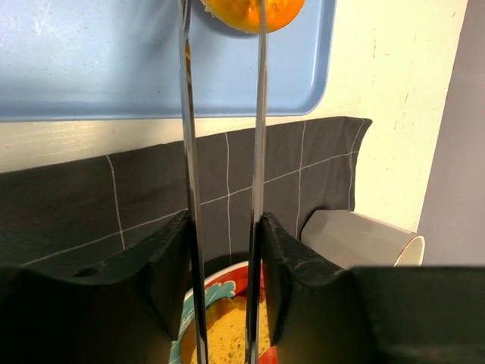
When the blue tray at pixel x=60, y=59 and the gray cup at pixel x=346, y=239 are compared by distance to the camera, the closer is the blue tray.
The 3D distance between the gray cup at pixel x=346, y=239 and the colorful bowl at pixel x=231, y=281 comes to 12.7 cm.
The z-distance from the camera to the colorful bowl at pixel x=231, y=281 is 27.9 cm.
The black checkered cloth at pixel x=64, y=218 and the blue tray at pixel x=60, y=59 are 9.4 cm apart.
